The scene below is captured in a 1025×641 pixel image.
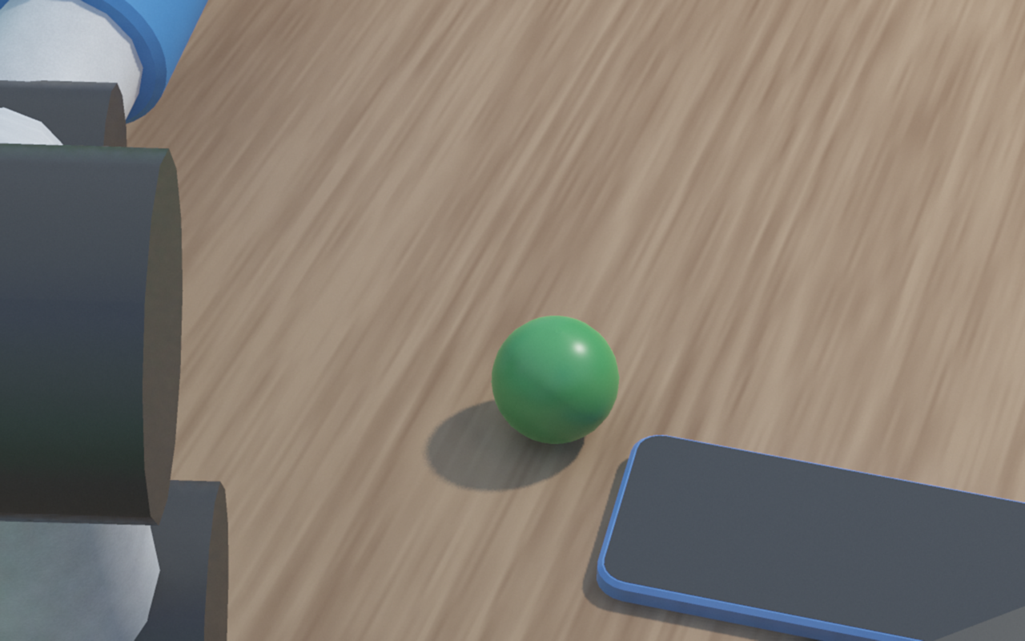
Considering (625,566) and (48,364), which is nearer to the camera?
(48,364)

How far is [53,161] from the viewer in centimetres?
51.8

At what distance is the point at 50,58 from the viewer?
922mm

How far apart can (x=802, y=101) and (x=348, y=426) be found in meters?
0.261

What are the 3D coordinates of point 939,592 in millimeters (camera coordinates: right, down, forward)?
(135, 86, 870)

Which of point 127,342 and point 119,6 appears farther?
point 119,6

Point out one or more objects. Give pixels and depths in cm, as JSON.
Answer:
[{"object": "ball", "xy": [555, 379], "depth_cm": 89.9}]

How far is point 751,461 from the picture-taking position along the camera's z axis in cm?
91.3

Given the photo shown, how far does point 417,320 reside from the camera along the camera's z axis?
3.197 ft

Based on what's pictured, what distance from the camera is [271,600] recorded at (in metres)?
0.867

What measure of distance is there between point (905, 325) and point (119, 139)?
28.6 cm

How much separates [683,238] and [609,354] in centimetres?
11.6

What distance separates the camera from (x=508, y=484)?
35.89 inches

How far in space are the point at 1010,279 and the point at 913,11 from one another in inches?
6.90

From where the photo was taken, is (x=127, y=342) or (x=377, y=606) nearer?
(x=127, y=342)

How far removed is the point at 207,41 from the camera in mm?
1102

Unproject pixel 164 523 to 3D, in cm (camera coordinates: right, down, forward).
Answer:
(-8.4, 4.9, 66.2)

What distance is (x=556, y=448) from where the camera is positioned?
92.6cm
